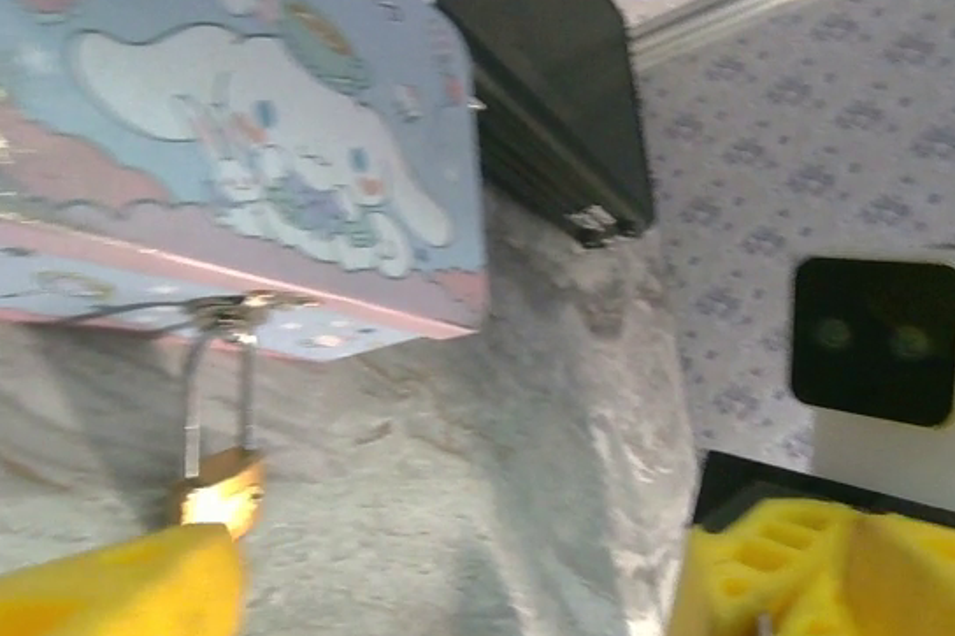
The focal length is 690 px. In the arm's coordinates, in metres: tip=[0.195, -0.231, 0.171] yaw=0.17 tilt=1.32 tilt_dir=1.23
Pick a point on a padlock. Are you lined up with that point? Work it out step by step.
Padlock: at (223, 491)
Spot straight below the gripper: left of the image
Error right in the image: about 0.049 m
Error up in the image: about 0.039 m
Image right, in the arm's axes = (cos(yaw), sin(yaw)) = (cos(0.17), sin(0.17)) = (0.986, 0.169)
Image up, in the arm's axes = (-sin(yaw), cos(yaw)) = (-0.169, 0.986)
Move = error right * image right + error up * image up = 0.049 * (0.986, 0.169) + 0.039 * (-0.169, 0.986) = (0.042, 0.047) m
Goal = tip + move = (0.195, -0.231) + (0.042, 0.047) = (0.237, -0.184) m
Distance to move = sqrt(0.042^2 + 0.047^2) = 0.063 m
Lined up (within 0.02 m)? 0.063 >= 0.02, so no
